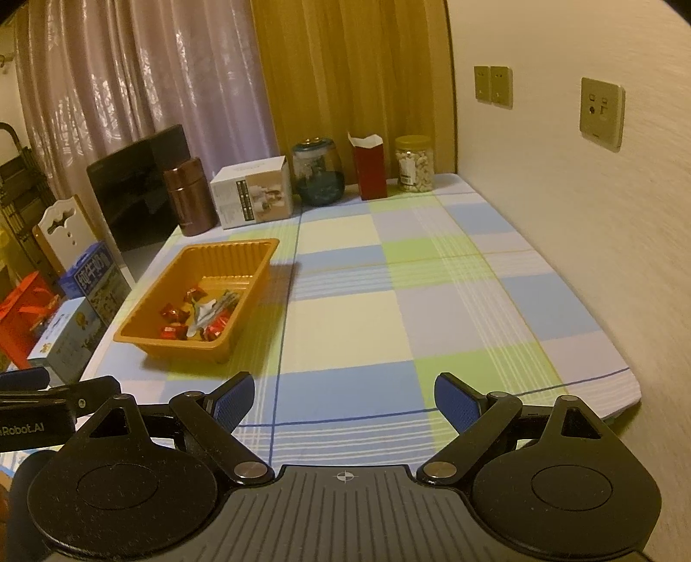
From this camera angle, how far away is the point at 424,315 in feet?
1.482

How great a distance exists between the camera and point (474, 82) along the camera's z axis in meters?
0.606

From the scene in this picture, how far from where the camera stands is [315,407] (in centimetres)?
36.2

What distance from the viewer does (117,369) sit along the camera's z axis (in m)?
0.439

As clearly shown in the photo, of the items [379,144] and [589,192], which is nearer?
[589,192]

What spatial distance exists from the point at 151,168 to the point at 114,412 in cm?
107.6

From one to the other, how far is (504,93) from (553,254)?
0.340 m

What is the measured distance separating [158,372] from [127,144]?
1.704 meters

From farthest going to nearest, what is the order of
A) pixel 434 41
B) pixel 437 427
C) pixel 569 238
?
pixel 434 41
pixel 569 238
pixel 437 427

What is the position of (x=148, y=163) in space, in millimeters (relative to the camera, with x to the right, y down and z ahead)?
(-637, -445, 846)

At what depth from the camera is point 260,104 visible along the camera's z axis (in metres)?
1.400

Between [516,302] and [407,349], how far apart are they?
0.633 ft

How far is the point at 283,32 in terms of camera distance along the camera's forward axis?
60.6cm

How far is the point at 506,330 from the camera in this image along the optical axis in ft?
1.325

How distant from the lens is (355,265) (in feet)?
1.895

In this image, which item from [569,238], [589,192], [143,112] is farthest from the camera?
[143,112]

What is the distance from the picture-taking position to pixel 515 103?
47.8 centimetres

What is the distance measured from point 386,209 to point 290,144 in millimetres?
334

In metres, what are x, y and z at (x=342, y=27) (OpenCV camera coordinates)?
(-0.002, -0.698, 0.609)

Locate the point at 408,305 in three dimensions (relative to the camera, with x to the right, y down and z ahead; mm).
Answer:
(97, 9, 475)

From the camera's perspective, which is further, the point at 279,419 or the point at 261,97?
the point at 261,97

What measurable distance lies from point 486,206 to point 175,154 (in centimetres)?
104.0

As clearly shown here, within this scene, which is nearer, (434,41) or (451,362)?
(451,362)
